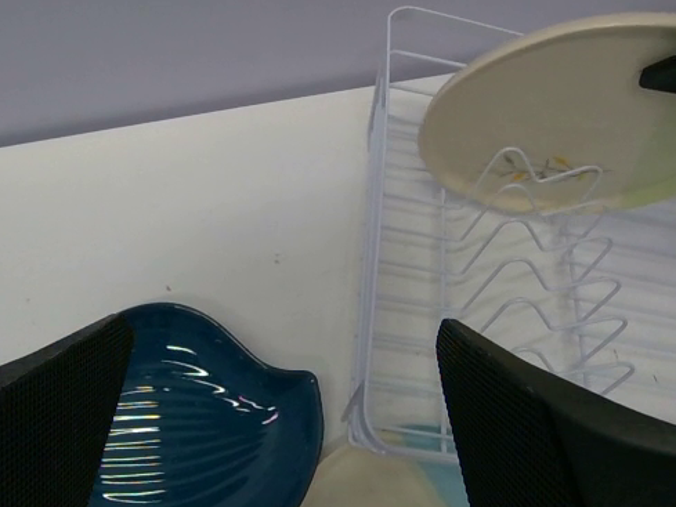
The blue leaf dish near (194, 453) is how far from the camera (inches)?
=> 12.5 in
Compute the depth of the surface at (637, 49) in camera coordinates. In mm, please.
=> 287 mm
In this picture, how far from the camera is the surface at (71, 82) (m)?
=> 0.385 m
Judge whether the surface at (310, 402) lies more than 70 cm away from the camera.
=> no
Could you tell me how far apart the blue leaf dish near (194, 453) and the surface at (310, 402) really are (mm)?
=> 76 mm
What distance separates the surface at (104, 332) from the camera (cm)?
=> 12.8 cm
